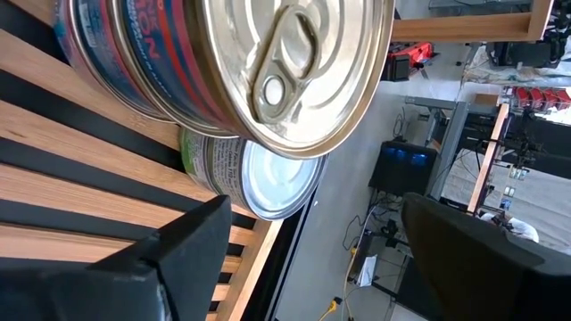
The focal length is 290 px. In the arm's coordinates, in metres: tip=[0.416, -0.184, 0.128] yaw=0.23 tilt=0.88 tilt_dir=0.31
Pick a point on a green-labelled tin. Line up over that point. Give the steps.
Green-labelled tin: pixel (241, 169)
Going straight down, the gripper lands at: (152, 152)
Offset right in the picture ≈ 0.018 m
Offset up in the picture ≈ -0.002 m
Picture right, in the arm's axes = (cos(yaw), sin(yaw)) = (cos(0.23), sin(0.23)) = (0.974, 0.228)
Picture up, in the arm's axes = (-sin(yaw), cos(yaw)) = (-0.228, 0.974)
Move = offset right × picture right + offset up × picture up = 0.018 × (0.974, 0.228) + (-0.002) × (-0.228, 0.974) = (0.018, 0.002) m
New position = tip + move = (0.416, -0.184) + (0.018, 0.002) = (0.434, -0.182) m
Distance to move = √(0.018² + 0.002²) = 0.018 m
Lined up before moving (within 0.02 m)? 0.018 < 0.02, so yes
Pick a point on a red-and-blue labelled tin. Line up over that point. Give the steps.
Red-and-blue labelled tin: pixel (259, 61)
Going straight down, the gripper lands at: (152, 152)
Offset right in the picture ≈ -0.028 m, after correcting for the viewing angle (in raw pixels, the point is right of the landing spot)
Offset up in the picture ≈ 0.052 m
Picture right, in the arm's axes = (cos(yaw), sin(yaw)) = (cos(0.23), sin(0.23)) = (0.974, 0.228)
Picture up, in the arm's axes = (-sin(yaw), cos(yaw)) = (-0.228, 0.974)
Move = offset right × picture right + offset up × picture up = -0.028 × (0.974, 0.228) + 0.052 × (-0.228, 0.974) = (-0.039, 0.044) m
New position = tip + move = (0.416, -0.184) + (-0.039, 0.044) = (0.377, -0.140) m
Distance to move = √((-0.039)² + 0.044²) = 0.059 m
Lined up before moving (within 0.02 m)? 0.059 ≥ 0.02, so no
